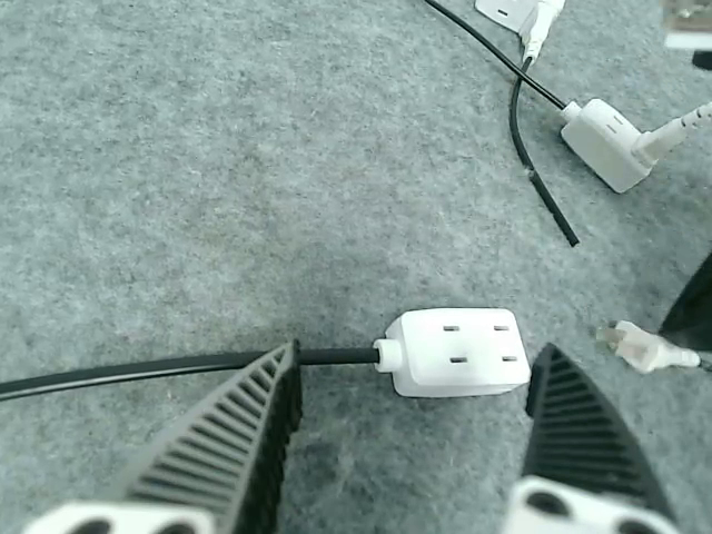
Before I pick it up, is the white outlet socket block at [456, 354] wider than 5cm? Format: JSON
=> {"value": false}
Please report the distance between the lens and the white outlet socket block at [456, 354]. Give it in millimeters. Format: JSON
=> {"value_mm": 178}
